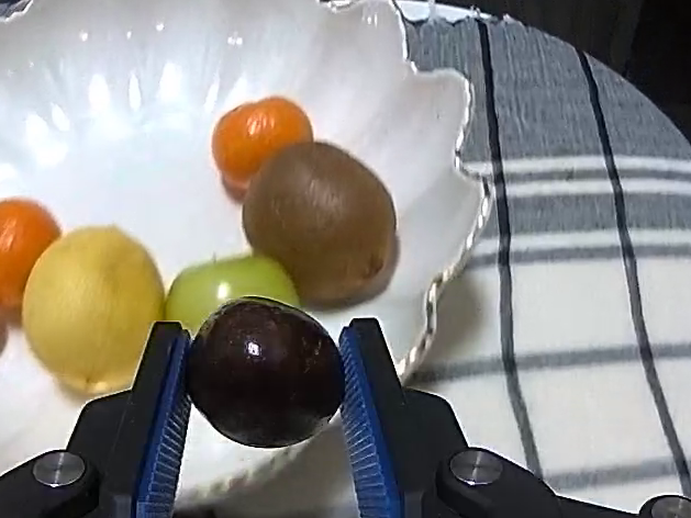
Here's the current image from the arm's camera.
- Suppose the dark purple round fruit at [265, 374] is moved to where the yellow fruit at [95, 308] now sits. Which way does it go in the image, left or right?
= left
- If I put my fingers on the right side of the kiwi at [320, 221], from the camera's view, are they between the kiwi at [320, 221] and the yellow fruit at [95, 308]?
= no
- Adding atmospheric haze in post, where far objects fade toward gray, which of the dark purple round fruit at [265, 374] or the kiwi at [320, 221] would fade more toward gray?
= the kiwi
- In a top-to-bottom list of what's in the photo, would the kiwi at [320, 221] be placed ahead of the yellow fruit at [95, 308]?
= yes
